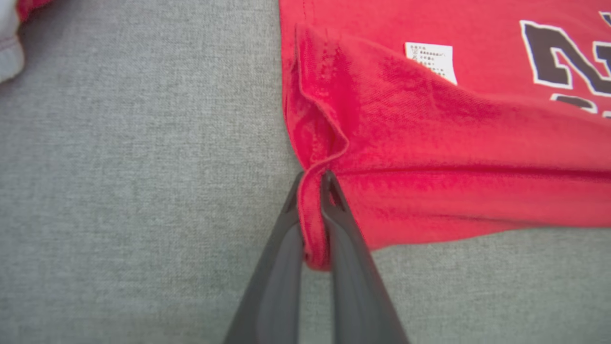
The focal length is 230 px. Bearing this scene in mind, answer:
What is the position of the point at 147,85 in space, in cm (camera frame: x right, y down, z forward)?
(-7.2, -3.6, 10.4)

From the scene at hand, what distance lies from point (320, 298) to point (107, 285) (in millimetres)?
88

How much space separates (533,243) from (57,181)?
22.4 centimetres

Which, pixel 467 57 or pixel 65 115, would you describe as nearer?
pixel 65 115

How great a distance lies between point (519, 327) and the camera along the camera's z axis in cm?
11.0

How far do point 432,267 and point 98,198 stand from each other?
15.0cm

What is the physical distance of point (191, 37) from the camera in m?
0.111

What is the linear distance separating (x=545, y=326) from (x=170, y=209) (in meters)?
0.195

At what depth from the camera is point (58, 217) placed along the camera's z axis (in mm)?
91

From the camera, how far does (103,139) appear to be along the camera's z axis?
0.098 metres

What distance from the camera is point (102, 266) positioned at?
0.091 meters

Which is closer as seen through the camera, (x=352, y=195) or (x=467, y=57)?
(x=352, y=195)

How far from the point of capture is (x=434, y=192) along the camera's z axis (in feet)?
0.351

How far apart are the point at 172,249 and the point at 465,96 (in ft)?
0.484

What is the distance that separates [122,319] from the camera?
3.54 inches

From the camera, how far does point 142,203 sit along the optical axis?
3.76 inches

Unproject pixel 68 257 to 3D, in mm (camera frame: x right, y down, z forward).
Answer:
(-96, 38, 90)

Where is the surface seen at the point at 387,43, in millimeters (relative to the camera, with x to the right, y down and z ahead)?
(44, -64, 122)

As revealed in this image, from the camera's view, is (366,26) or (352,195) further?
(366,26)

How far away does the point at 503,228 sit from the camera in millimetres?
111

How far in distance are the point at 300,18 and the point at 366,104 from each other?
0.057m
